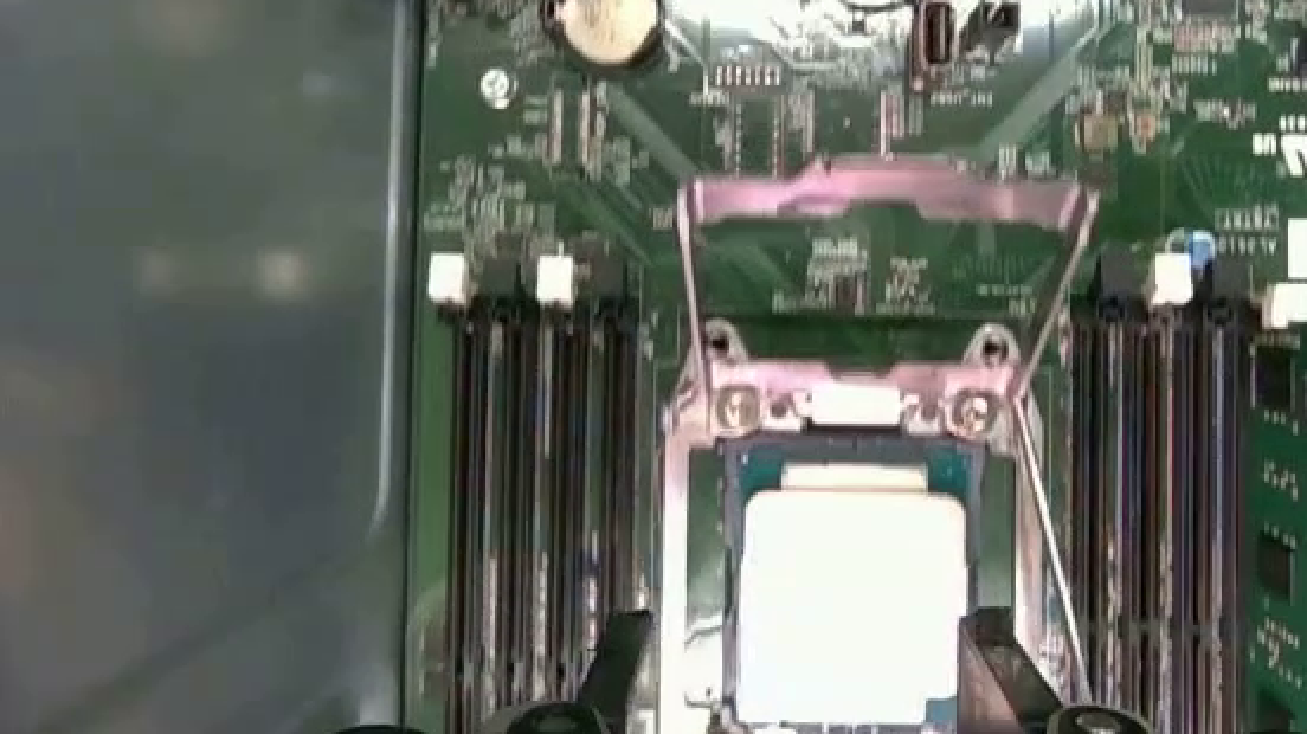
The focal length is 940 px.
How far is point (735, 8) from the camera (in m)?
0.195
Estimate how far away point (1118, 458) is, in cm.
18.5
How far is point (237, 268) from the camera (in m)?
0.135
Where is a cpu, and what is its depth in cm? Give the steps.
Pixel: (853, 597)
Opposite edges: (852, 465), (852, 725)
Size in the image = 725 - 465 = 260 px
Actual size ≈ 5.0 cm
Distance from the camera = focal length * actual size / size in the image = 940 * 5.0 / 260 = 18.1 cm
